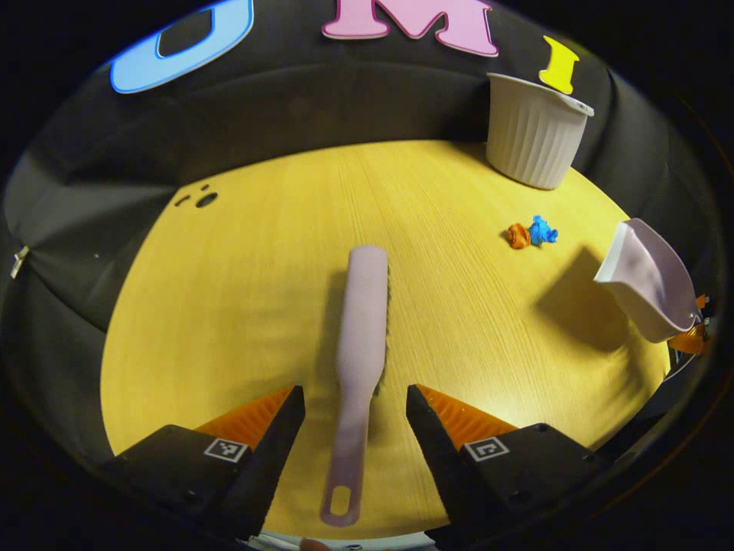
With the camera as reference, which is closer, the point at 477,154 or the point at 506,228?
the point at 506,228

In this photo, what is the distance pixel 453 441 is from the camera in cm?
7.4

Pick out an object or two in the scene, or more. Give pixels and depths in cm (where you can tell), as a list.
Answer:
- dustpan (648,279)
- ribbed garbage bin (534,129)
- orange scrap (517,235): 26.2 cm
- yellow desktop (243,306): 23.1 cm

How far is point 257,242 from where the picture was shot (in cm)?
28.8

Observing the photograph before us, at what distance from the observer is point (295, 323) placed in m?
0.219

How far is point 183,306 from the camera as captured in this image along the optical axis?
23.2 centimetres

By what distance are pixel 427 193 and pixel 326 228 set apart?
0.159 meters

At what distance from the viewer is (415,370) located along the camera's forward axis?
18.8 centimetres

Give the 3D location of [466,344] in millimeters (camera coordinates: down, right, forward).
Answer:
(70, 90, 200)

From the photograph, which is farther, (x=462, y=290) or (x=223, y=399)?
(x=462, y=290)

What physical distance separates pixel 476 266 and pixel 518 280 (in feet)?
0.178

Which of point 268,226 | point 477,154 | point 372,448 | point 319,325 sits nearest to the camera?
point 372,448

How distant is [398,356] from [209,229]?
1.098 ft

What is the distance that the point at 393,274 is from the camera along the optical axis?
249 millimetres

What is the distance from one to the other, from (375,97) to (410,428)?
531 mm

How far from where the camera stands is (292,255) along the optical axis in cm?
27.1

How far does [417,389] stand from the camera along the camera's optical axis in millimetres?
130

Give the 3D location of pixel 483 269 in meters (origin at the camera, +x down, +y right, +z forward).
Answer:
(-0.008, 0.128, 0.248)
